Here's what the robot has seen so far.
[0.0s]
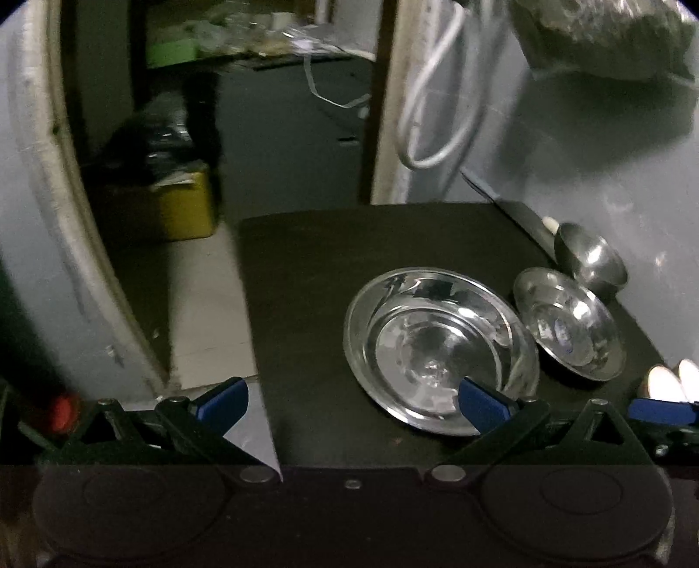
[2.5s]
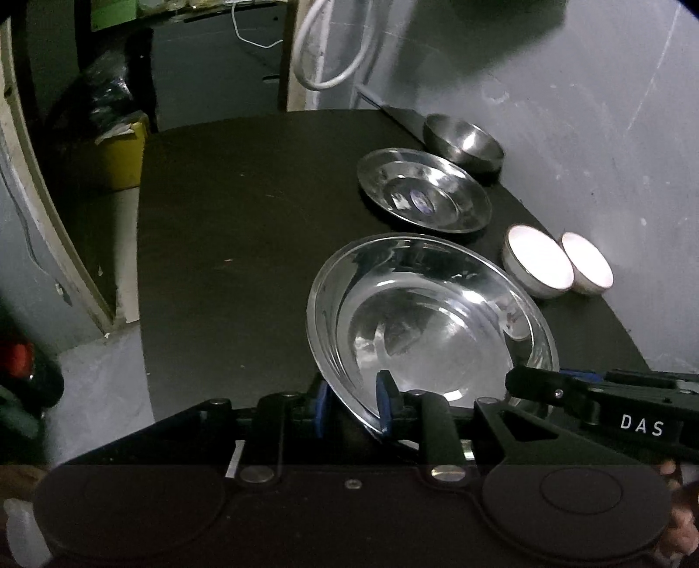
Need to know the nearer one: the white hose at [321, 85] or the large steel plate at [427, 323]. The large steel plate
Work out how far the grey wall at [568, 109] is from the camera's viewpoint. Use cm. Around 29.4cm
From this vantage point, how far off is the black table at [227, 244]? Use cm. Around 27.1cm
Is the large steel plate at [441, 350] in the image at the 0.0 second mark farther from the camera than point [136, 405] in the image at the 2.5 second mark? No
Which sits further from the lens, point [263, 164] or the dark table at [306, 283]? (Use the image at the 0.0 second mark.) Point [263, 164]
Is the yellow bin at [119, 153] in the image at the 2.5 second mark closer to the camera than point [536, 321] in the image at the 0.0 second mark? No
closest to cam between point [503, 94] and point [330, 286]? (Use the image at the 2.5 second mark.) Point [330, 286]
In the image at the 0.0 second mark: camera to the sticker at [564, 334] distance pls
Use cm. Around 30.2cm
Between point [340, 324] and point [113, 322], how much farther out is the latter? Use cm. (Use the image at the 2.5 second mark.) Around 75.1cm
